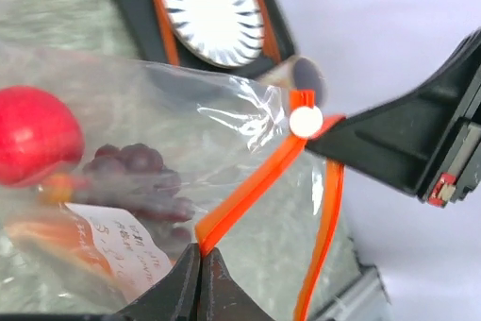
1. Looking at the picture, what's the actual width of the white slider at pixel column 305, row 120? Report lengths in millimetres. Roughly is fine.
24 mm.
